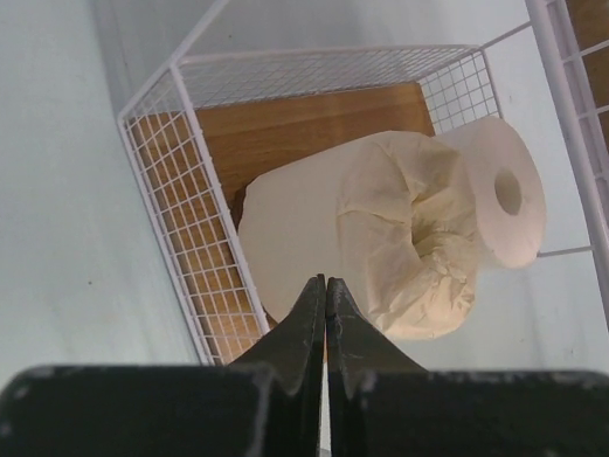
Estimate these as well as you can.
pixel [102, 89] observed depth - 27.1 cm.
pixel [320, 40] observed depth - 38.8 cm.
pixel [21, 210] observed depth - 23.7 cm.
